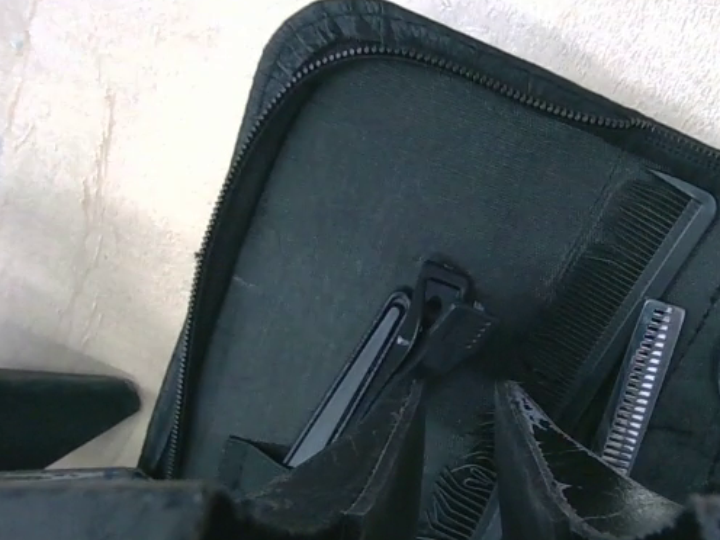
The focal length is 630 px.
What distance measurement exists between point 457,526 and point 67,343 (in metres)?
0.158

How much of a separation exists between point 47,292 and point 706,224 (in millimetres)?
222

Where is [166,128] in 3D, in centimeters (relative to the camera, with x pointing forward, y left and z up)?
(21.1, 5.9, 4.4)

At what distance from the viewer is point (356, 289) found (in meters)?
0.169

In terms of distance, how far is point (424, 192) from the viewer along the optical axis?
15.8 centimetres

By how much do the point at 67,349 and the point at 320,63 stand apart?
6.22 inches

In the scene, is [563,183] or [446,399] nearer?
[563,183]

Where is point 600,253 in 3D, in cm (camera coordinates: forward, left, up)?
(14.6, -5.8, 0.4)

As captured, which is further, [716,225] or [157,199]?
[157,199]

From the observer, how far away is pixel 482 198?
0.154m

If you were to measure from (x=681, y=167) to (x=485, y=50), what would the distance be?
0.172ft

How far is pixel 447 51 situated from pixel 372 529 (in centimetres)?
10.8

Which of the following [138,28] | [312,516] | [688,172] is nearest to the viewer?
[312,516]

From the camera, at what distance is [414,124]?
0.505ft

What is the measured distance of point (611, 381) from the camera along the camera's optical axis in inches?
5.91

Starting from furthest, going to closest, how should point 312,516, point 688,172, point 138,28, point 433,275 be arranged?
point 138,28 → point 433,275 → point 688,172 → point 312,516

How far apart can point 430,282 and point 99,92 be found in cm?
13.3

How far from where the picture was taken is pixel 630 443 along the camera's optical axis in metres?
0.149

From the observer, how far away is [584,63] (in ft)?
0.493

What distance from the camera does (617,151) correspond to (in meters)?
0.140

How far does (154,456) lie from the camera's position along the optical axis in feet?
0.707

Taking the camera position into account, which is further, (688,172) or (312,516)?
(688,172)

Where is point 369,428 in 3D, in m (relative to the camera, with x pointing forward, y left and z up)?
(0.106, -0.002, -0.027)
